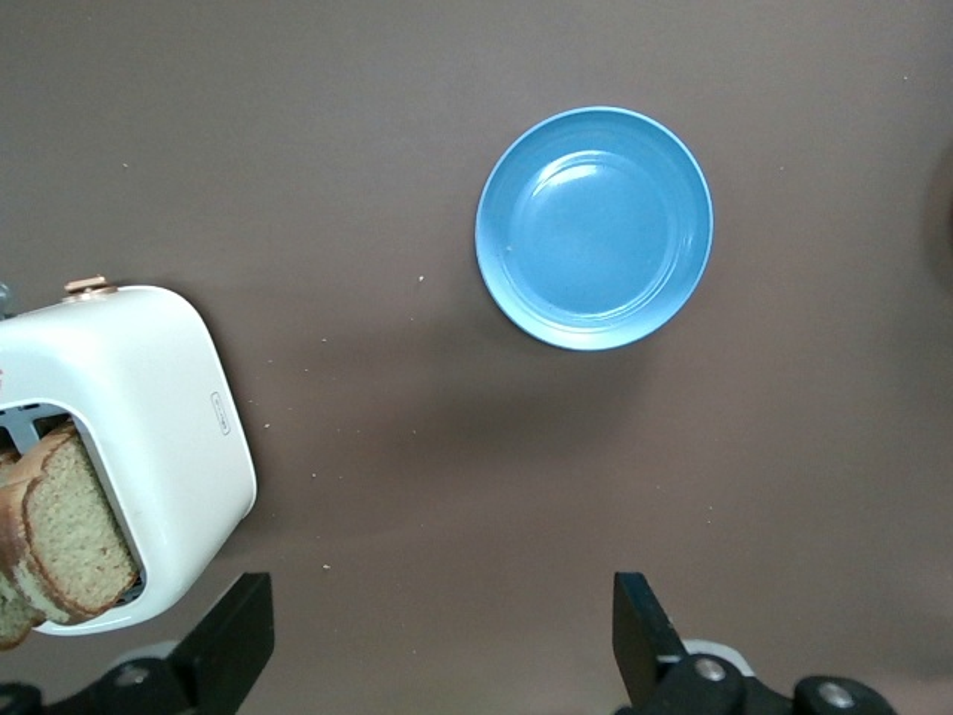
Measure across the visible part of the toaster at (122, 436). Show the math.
Real size ≈ 26.1 cm
Edges: (91, 279), (158, 612)
Size in the image = √((158 - 91)² + (612 - 279)²) = 340 px
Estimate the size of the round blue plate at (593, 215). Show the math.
Real size ≈ 19.7 cm
Edges: (594, 107), (594, 349)
Size in the image = 349 - 107 = 242 px
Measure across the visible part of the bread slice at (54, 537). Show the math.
Real size ≈ 10.2 cm
Edges: (21, 459), (89, 617)
Size in the image = √((89 - 21)² + (617 - 459)²) = 172 px
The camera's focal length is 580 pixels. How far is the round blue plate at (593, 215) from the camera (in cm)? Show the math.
Depth = focal length · real size / size in the image = 580 · 19.7 / 242 = 47.2 cm
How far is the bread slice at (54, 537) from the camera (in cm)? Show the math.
Depth = focal length · real size / size in the image = 580 · 10.2 / 172 = 34.4 cm
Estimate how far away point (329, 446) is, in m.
0.544
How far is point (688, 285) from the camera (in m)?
0.490
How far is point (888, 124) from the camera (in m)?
0.487
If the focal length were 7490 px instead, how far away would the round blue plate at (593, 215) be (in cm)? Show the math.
Depth = focal length · real size / size in the image = 7490 · 19.7 / 242 = 609.7 cm
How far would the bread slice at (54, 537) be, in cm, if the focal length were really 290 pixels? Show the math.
Depth = focal length · real size / size in the image = 290 · 10.2 / 172 = 17.2 cm
